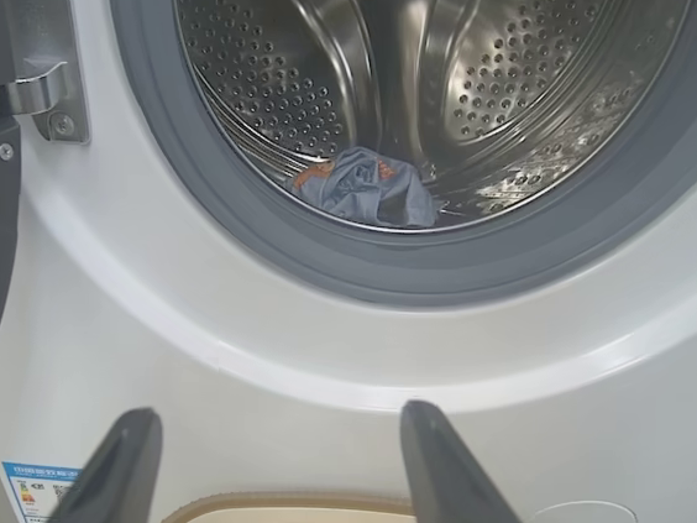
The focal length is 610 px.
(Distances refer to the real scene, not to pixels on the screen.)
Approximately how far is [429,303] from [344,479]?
141 mm

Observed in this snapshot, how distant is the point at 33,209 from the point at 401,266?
20.3cm

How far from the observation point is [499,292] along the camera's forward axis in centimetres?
35.1

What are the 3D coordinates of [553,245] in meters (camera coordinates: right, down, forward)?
(0.114, -0.008, 0.352)

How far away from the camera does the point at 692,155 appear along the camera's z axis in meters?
0.32

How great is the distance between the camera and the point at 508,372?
37.4 centimetres

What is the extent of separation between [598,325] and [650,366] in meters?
0.04

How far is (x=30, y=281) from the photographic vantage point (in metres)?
0.32

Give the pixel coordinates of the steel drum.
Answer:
(428, 43)

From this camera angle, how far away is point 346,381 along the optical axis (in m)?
0.38

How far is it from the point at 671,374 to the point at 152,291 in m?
0.30

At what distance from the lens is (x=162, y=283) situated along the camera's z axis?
1.115ft

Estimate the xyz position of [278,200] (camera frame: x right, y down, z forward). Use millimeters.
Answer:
(-41, -35, 357)

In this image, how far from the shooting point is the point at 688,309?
0.35 metres

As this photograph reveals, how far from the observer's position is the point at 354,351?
36.6 centimetres
